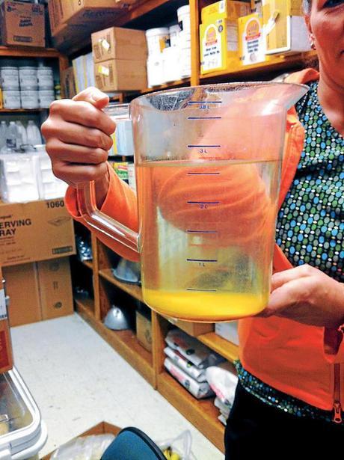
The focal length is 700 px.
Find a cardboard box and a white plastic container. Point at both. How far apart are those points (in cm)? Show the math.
Cardboard box: pixel (39, 291), depth ~ 375.4 cm
White plastic container: pixel (170, 64), depth ~ 280.4 cm
Gap in the image plane ~ 122.5 cm
Depth gap = 375.4 - 280.4 = 95.0 cm
Distance = sqrt(gap in the image plane**2 + depth gap**2) = sqrt(122.5**2 + 95.0**2) = 155.0 cm
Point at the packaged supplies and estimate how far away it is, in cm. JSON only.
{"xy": [192, 349], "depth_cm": 291.8}
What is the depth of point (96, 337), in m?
3.537
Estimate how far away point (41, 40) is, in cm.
375.6
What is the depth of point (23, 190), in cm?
351.8
